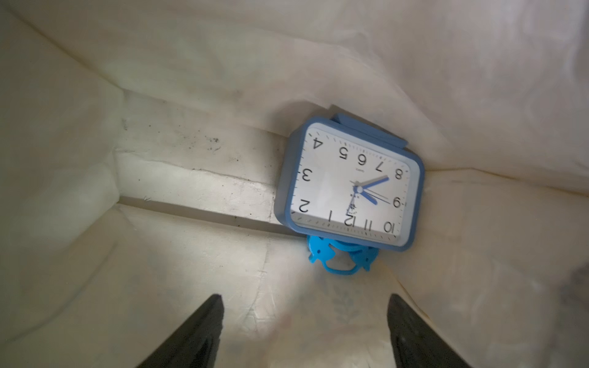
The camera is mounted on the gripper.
How far away does the blue alarm clock at 349,188 sit from the point where this was shot? I need it in millimetres.
=> 200 mm
To center the gripper on the blue alarm clock at 349,188, go left or right?
=> right
